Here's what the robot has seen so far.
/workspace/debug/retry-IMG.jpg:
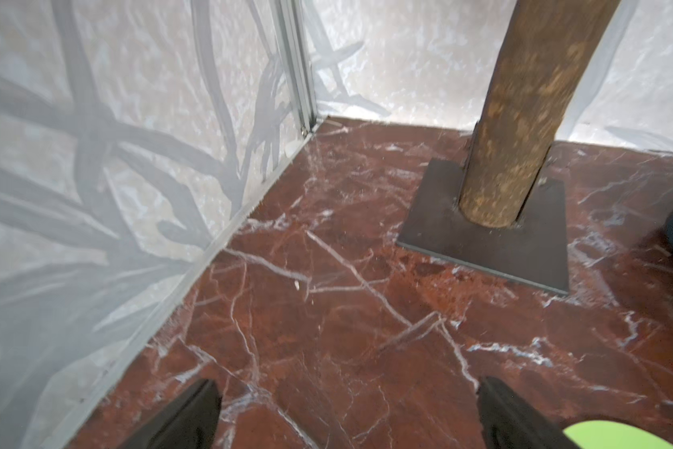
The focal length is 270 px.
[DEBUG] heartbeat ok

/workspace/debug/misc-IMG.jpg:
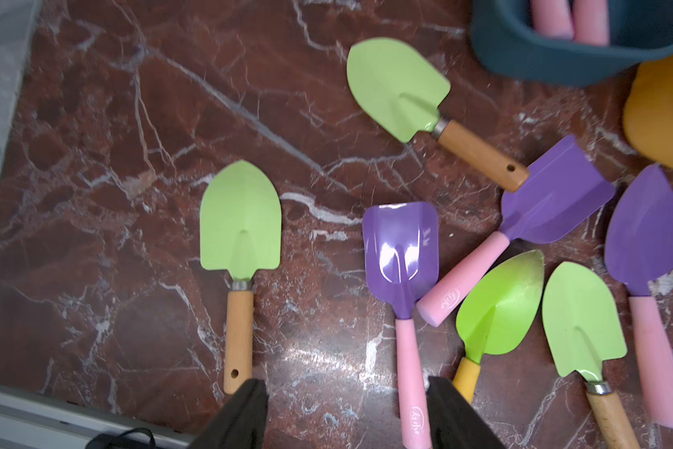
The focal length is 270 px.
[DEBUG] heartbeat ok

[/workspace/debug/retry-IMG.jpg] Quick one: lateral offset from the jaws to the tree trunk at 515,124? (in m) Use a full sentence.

The lateral move that lines the hand up with the tree trunk at 515,124 is 0.122 m right.

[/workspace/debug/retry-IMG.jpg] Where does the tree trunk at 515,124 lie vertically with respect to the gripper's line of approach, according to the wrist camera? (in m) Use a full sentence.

The TCP, moving up or down in the tool frame to center on the tree trunk at 515,124, needs to go 0.069 m up.

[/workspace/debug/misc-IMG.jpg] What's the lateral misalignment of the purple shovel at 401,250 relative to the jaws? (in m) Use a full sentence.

In the left-right direction, the purple shovel at 401,250 is displaced from the claw by 0.051 m right.

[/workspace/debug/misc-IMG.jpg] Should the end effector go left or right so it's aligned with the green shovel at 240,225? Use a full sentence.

Measured against the claw, the green shovel at 240,225 lies left.

